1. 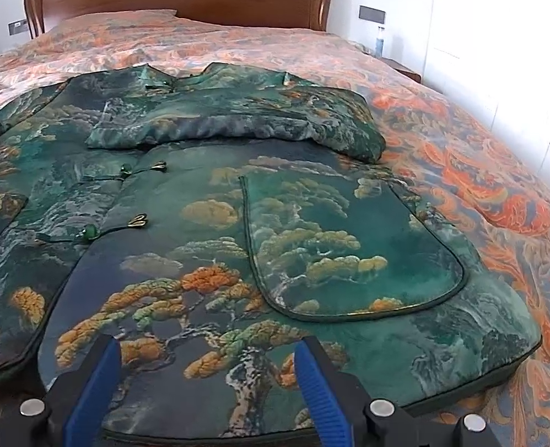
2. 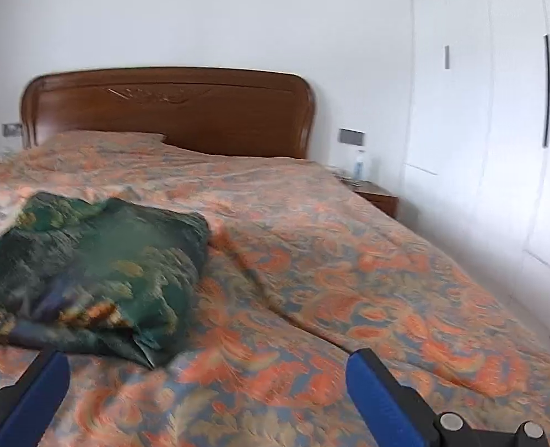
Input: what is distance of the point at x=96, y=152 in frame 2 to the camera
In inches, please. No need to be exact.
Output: 53
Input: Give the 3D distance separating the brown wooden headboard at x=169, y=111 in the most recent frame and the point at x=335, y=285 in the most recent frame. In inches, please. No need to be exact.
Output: 61
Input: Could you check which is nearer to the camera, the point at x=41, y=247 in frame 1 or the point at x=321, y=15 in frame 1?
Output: point at x=41, y=247 in frame 1
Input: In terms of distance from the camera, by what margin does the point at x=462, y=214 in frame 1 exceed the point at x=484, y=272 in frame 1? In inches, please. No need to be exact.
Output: 5
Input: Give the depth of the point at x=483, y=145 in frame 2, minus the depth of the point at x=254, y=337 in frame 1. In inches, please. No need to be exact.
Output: 52
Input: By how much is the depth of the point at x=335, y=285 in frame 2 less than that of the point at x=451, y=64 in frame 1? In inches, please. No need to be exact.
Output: 47
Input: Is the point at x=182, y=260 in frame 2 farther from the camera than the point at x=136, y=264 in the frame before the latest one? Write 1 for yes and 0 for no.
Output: 1
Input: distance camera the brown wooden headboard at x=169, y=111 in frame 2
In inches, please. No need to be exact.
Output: 68
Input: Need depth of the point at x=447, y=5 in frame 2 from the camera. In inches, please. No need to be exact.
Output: 62
